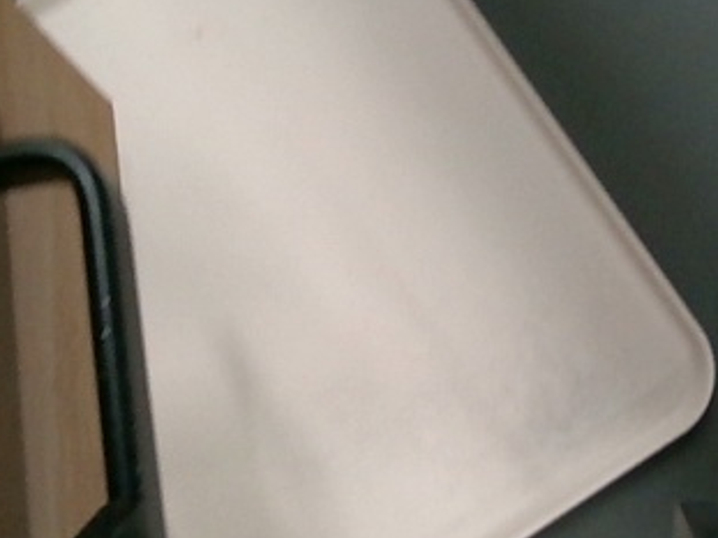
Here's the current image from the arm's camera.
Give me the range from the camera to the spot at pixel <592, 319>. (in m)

0.435 m.

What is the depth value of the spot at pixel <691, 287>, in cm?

43.2 cm.

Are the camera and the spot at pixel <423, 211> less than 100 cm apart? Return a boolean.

True

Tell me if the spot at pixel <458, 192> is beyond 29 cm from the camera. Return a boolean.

True

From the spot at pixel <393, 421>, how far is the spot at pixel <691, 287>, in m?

0.162 m.

